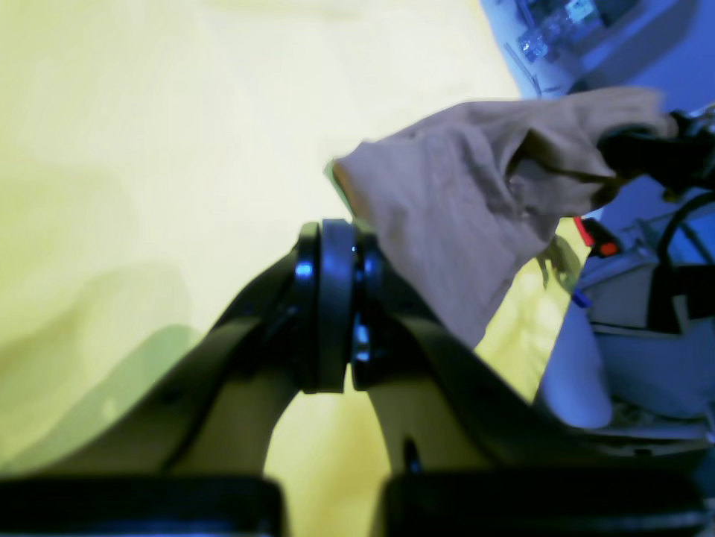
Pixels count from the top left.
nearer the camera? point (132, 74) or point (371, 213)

Point (132, 74) is nearer.

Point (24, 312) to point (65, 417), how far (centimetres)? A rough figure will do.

Approximately 4 centimetres.

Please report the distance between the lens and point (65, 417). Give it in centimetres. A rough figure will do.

About 13 centimetres.

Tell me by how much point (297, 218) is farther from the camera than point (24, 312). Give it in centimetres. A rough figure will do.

Point (297, 218) is 10 centimetres farther back.

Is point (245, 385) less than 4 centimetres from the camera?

No.

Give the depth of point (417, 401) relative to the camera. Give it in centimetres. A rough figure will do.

8 centimetres.

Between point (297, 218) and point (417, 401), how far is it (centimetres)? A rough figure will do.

Just about 17 centimetres.

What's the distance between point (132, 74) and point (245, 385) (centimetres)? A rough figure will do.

I'd say 18 centimetres.

